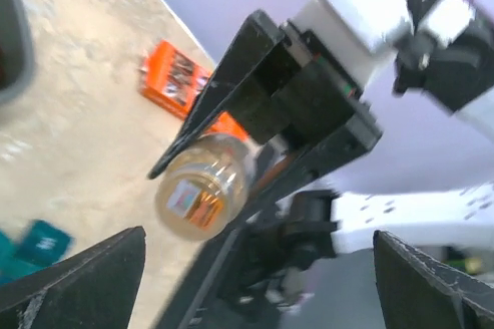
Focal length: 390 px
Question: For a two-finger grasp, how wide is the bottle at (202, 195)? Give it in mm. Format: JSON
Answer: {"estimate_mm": 48}

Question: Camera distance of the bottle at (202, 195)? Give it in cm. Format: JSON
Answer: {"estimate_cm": 20}

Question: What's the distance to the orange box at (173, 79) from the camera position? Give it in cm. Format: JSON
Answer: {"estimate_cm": 56}

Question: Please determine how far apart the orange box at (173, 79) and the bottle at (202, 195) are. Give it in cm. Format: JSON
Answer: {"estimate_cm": 40}

